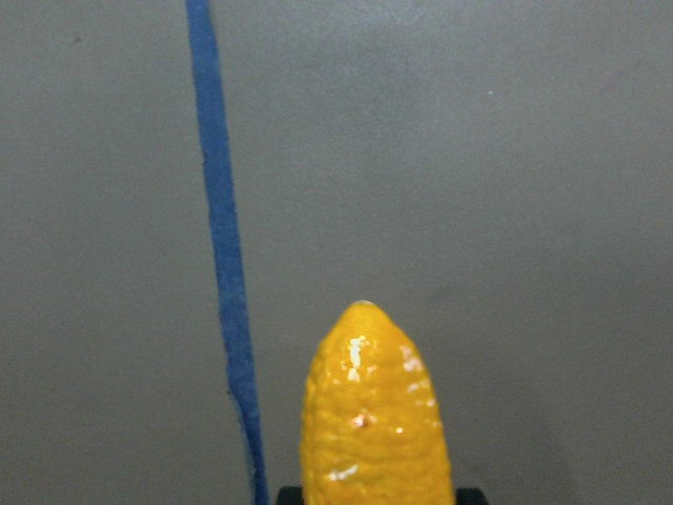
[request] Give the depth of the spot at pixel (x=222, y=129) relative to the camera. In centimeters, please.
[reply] 17.1
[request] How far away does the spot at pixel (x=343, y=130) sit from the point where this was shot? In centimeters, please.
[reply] 16.8
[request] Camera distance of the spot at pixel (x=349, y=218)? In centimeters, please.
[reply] 16.7
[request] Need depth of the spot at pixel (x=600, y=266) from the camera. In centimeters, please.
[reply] 16.2
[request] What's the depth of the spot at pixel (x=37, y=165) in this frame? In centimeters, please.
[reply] 17.4
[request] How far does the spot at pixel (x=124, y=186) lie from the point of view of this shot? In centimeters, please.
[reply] 17.2
